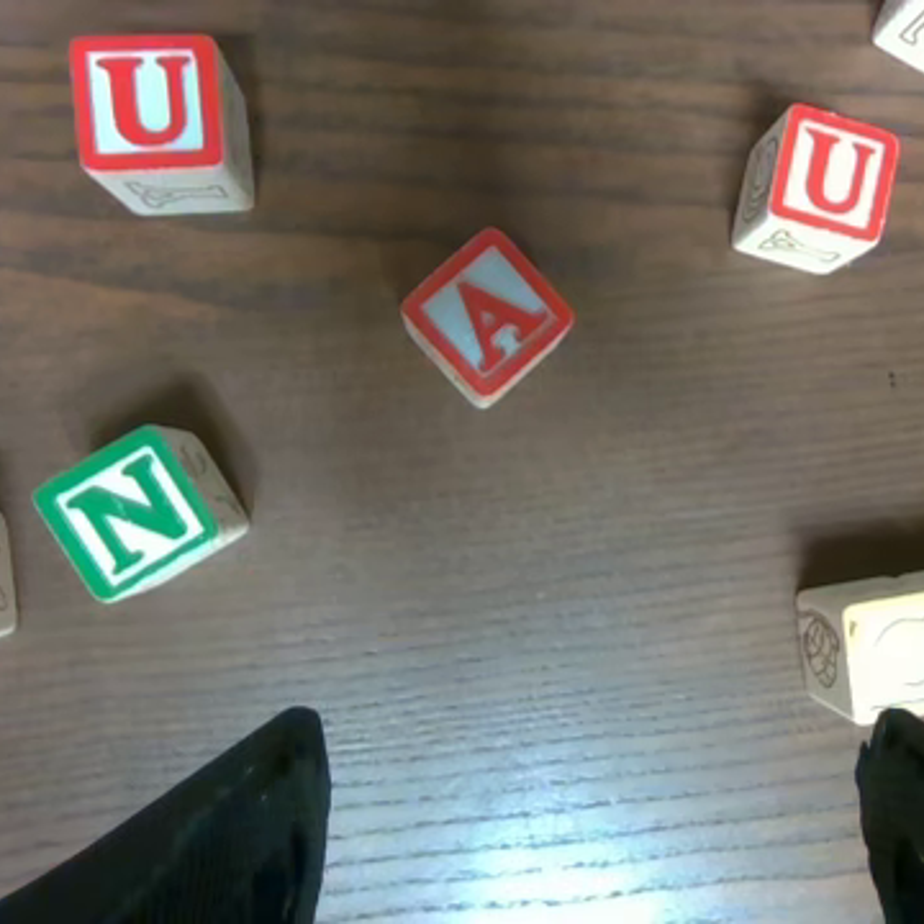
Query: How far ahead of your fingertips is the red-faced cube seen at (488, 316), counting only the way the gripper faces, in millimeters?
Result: About 116 millimeters.
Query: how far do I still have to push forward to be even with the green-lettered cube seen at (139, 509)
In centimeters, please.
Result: 8.6 centimeters forward.
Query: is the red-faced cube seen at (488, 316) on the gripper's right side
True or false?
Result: false
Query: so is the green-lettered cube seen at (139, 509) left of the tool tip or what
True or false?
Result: true
